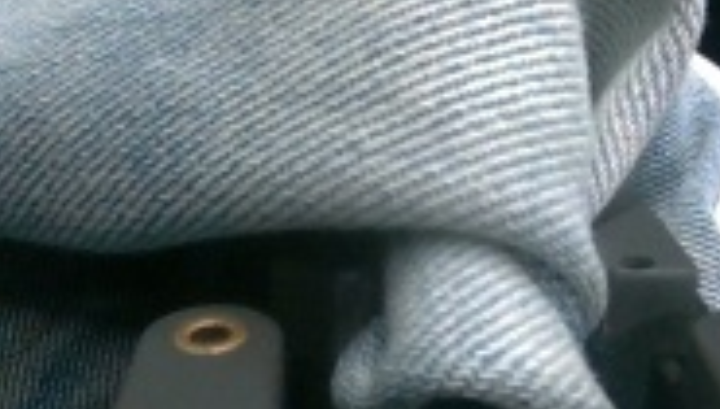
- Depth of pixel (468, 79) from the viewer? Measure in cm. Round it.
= 7
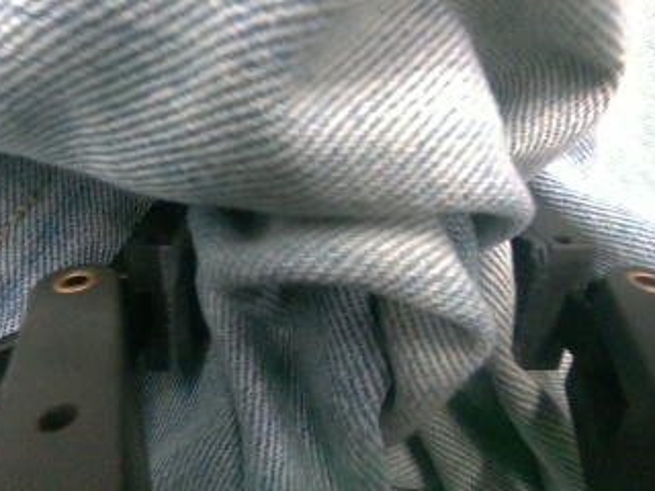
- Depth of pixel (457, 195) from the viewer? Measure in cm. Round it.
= 6
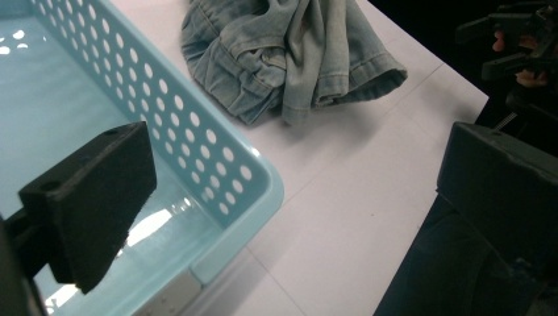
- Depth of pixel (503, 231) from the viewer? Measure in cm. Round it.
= 7
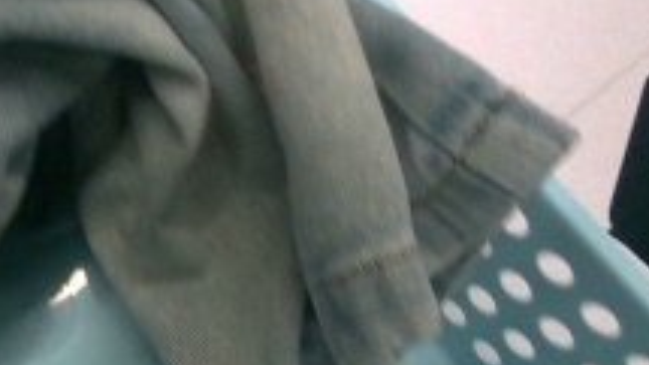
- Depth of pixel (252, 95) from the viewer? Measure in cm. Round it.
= 15
